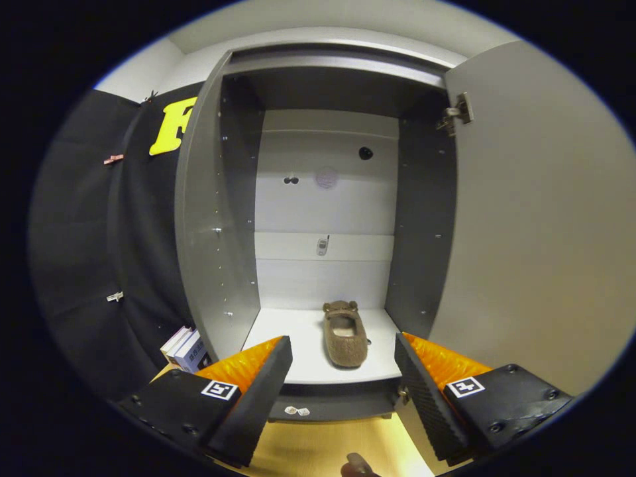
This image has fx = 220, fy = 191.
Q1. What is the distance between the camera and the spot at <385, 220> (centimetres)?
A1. ~50.9 centimetres

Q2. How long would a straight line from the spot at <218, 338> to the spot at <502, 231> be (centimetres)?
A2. ~40.4 centimetres

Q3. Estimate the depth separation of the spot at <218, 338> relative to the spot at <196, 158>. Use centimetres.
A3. ~5.5 centimetres

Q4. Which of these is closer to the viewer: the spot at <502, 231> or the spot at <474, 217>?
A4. the spot at <502, 231>

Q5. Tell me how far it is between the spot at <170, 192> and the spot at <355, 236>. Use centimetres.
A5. ~64.4 centimetres

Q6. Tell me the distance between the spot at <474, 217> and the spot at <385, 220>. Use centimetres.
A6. ~29.0 centimetres

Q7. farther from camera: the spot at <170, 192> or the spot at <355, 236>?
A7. the spot at <170, 192>

